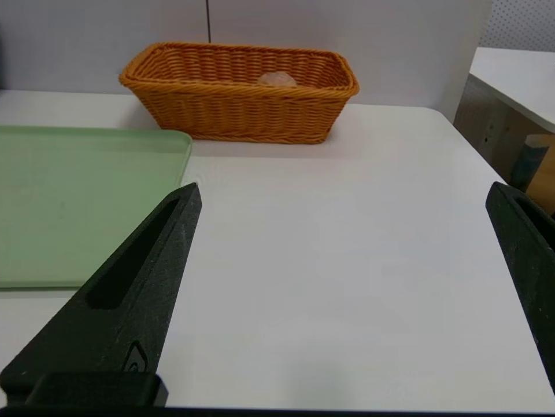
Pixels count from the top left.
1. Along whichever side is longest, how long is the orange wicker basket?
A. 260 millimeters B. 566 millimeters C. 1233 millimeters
A. 260 millimeters
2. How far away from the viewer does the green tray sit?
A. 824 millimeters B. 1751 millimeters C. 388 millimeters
C. 388 millimeters
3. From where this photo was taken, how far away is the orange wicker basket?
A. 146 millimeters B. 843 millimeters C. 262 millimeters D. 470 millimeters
D. 470 millimeters
